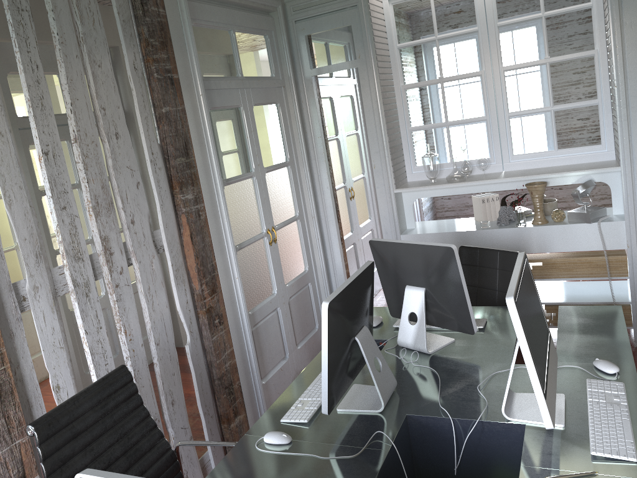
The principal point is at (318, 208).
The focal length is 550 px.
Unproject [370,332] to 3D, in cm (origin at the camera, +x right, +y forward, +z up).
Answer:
(21, 221, -50)

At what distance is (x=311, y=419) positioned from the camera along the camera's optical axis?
6.65 ft

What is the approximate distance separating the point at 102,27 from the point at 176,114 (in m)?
0.55

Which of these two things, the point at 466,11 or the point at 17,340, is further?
the point at 466,11

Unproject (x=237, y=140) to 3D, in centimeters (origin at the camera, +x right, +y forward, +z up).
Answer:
(-51, 352, 43)

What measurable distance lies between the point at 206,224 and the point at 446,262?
1.40 m

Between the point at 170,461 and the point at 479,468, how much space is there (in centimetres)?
114

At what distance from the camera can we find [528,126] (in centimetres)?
396

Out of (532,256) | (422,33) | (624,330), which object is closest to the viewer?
(624,330)

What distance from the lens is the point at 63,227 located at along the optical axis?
2.26 m

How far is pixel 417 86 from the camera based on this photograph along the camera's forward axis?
420cm

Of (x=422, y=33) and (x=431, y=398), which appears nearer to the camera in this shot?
(x=431, y=398)

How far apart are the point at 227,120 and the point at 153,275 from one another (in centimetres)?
116

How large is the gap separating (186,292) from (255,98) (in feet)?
4.80

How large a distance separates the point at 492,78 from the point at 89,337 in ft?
10.3

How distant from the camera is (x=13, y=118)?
3652 millimetres

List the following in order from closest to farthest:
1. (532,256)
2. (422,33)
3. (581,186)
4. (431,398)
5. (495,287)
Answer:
(431,398) → (495,287) → (581,186) → (532,256) → (422,33)

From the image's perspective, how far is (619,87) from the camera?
3349 millimetres

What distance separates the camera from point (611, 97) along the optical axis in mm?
3629

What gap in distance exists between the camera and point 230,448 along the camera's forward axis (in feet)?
10.2

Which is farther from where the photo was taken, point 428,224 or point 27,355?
point 428,224

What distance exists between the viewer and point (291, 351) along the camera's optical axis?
3.88 meters

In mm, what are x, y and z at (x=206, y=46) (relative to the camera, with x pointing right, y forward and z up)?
(-669, 3300, 969)
